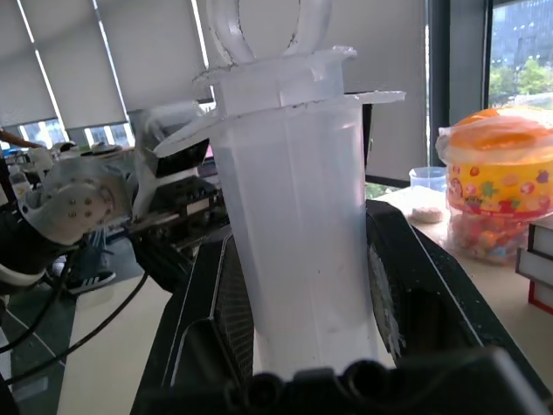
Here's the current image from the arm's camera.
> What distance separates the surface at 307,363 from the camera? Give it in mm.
Roughly 88 mm
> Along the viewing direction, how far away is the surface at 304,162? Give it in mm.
Roughly 69 mm
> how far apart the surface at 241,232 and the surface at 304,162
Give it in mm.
Roughly 22 mm
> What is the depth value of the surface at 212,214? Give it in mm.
Roughly 242 mm
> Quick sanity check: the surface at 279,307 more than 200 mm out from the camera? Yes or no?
No
